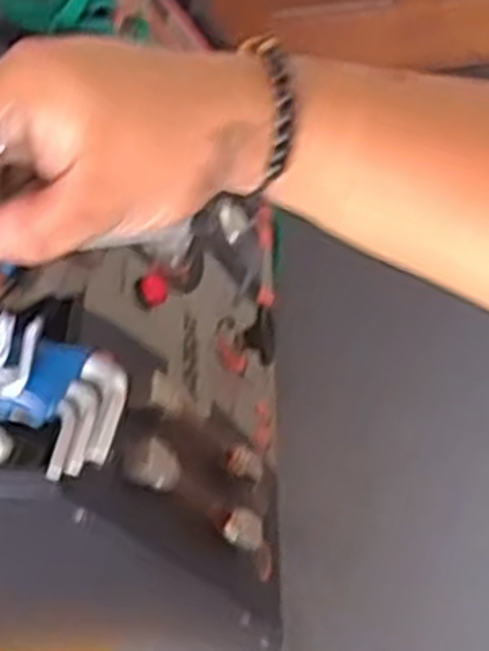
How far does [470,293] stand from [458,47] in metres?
1.522

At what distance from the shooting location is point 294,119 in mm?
348

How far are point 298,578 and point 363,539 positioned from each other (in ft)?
0.352

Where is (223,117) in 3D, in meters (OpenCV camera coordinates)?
(-0.008, -0.073, 0.343)

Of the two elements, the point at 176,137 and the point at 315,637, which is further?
the point at 315,637

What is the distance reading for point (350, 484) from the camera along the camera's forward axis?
1.331 metres

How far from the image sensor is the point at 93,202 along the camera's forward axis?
334 millimetres

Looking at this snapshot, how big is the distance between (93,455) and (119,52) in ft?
0.568

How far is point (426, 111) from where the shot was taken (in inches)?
14.21

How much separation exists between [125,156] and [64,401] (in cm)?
14.0

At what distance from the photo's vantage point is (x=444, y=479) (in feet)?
4.522

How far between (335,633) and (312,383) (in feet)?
1.088

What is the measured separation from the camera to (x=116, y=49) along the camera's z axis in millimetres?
337

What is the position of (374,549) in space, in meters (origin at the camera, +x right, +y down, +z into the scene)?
(0.175, 0.305, 1.328)

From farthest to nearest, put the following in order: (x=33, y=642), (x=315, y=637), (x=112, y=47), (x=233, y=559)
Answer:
1. (x=315, y=637)
2. (x=33, y=642)
3. (x=233, y=559)
4. (x=112, y=47)

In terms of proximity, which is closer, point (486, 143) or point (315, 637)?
point (486, 143)

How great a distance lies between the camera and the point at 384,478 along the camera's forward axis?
1345 mm

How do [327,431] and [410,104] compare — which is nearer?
[410,104]

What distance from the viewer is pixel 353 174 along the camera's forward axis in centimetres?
36.2

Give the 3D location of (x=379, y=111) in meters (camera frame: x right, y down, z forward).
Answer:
(0.048, -0.077, 0.357)

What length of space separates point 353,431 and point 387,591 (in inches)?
8.71

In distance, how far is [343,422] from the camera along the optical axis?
52.52 inches

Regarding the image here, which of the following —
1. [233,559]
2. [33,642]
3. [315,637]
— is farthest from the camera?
[315,637]
